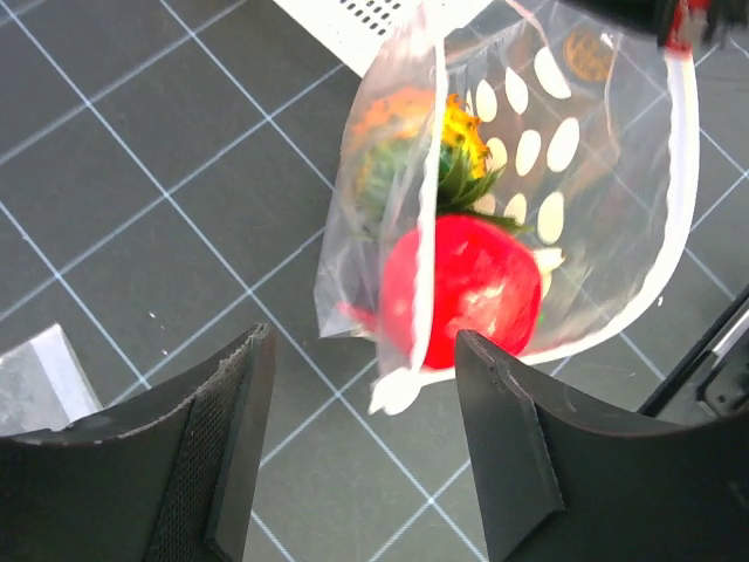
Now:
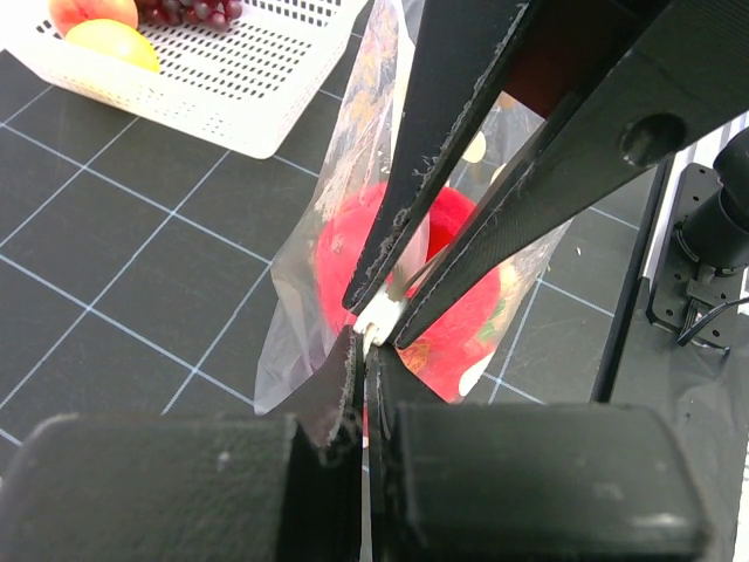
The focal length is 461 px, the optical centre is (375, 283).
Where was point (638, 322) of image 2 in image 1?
[685, 395]
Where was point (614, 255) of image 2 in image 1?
[694, 318]
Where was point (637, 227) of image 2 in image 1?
[733, 296]
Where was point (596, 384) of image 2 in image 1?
hidden
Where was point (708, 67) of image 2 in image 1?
moved
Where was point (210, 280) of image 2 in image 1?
[286, 204]
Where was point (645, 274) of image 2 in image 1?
[716, 350]
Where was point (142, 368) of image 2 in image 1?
[202, 272]
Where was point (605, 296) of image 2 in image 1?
[664, 357]
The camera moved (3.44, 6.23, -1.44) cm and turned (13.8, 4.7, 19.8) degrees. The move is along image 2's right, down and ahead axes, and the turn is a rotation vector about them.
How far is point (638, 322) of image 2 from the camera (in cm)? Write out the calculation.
In image 1: (685, 395)
Lens distortion: small
Without the rotation = (685, 395) rotated by (-13.8, -4.7, -19.8) degrees = (688, 399)
Shift in y = 399 - 322 = 77 px
Pixels from centre = 399 - 283 = 116 px
Depth = (focal length * move down - pixels from centre * move ahead) / shift = (461 * 6.23 - 116 * (-1.44)) / 77 = (2872.03 - (-167.04)) / 77 = 3039.07 / 77 = 39.5 cm
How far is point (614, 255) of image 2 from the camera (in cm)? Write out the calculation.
In image 1: (694, 318)
Lens distortion: small
Without the rotation = (694, 318) rotated by (-13.8, -4.7, -19.8) degrees = (659, 324)
Shift in y = 324 - 255 = 69 px
Pixels from centre = 324 - 283 = 41 px
Depth = (focal length * move down - pixels from centre * move ahead) / shift = (461 * 6.23 - 41 * (-1.44)) / 69 = (2872.03 - (-59.04)) / 69 = 2931.07 / 69 = 42.5 cm
